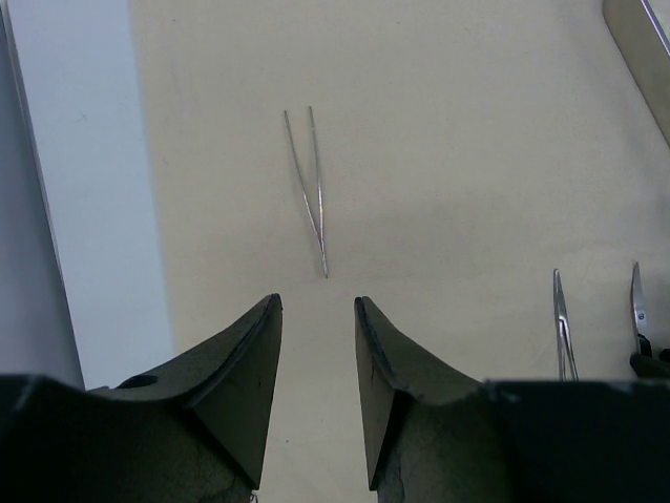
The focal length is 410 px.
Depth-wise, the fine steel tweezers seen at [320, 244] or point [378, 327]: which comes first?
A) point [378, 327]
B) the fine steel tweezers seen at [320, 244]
A) point [378, 327]
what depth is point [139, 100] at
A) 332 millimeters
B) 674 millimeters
A) 332 millimeters
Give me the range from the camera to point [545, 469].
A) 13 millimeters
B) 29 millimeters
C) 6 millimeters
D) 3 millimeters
B) 29 millimeters
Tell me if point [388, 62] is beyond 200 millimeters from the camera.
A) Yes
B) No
A) Yes
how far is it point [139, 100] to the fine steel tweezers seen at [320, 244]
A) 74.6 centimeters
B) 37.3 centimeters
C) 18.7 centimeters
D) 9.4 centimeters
C) 18.7 centimeters
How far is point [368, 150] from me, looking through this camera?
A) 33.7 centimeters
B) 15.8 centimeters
A) 33.7 centimeters
